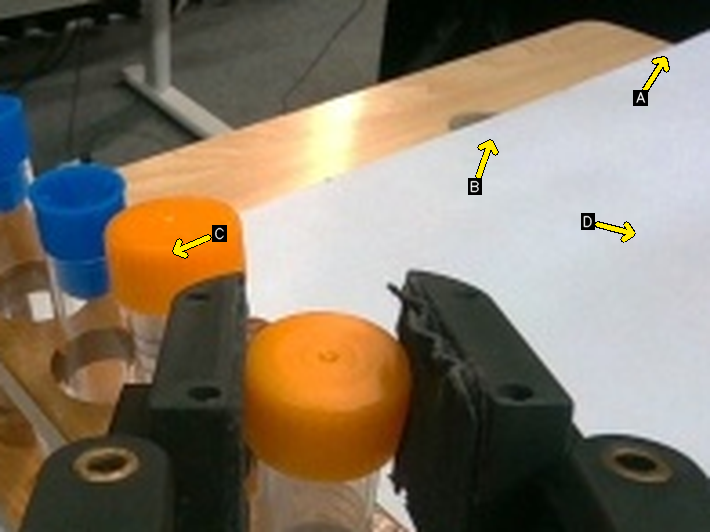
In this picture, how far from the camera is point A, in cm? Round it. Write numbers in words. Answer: Fifty-seven centimetres.
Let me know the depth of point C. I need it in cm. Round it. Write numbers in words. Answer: Eleven centimetres.
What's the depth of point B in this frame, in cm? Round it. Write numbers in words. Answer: Forty-four centimetres.
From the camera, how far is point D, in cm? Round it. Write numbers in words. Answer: Thirty-eight centimetres.
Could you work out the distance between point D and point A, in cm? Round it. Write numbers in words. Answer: Twenty-four centimetres.
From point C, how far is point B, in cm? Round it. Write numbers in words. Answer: Thirty-five centimetres.
